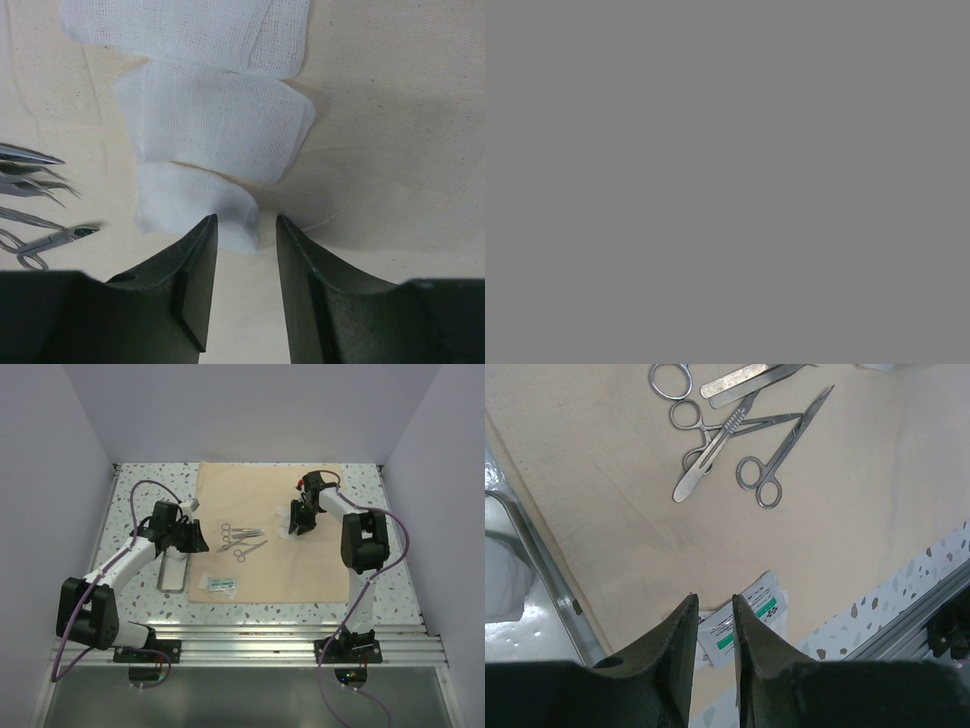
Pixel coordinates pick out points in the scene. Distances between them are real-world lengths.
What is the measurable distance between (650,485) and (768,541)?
11.8cm

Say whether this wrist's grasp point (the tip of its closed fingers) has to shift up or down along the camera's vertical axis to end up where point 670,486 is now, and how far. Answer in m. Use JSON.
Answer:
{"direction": "up", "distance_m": 0.072}

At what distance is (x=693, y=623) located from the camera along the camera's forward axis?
0.468ft

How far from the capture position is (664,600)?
0.237 meters

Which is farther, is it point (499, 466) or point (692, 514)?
point (692, 514)

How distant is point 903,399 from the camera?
0.338 m

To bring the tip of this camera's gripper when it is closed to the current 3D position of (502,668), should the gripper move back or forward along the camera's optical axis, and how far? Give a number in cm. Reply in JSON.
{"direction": "back", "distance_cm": 11.5}

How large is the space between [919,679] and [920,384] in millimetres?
428

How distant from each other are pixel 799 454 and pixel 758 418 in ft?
0.177

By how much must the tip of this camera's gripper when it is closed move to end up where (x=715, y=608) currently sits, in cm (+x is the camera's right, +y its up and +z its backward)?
(-0.7, -2.9, -11.3)

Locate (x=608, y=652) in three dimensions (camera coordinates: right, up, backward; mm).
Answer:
(-93, -78, -221)

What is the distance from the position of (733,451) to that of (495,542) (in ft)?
0.576

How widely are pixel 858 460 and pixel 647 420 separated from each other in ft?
0.744

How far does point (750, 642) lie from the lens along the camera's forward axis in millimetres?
86

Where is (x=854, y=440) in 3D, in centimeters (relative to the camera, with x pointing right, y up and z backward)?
(12.9, 11.5, -31.1)

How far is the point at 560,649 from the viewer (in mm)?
210

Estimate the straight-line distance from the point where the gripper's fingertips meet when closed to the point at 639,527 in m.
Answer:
0.101

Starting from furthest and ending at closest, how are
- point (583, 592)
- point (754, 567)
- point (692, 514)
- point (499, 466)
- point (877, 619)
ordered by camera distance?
point (877, 619)
point (754, 567)
point (692, 514)
point (583, 592)
point (499, 466)

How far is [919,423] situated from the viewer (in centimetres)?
35.9

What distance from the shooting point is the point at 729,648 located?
26.4 centimetres

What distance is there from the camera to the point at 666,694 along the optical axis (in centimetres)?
8.2

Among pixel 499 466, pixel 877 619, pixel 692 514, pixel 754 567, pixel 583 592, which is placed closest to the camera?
pixel 499 466

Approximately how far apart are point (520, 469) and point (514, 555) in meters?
0.052

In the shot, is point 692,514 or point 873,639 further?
point 873,639

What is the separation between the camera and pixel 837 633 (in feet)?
1.168

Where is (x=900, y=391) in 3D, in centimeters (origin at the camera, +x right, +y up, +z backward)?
(19.2, 17.8, -33.2)

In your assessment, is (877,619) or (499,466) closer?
(499,466)
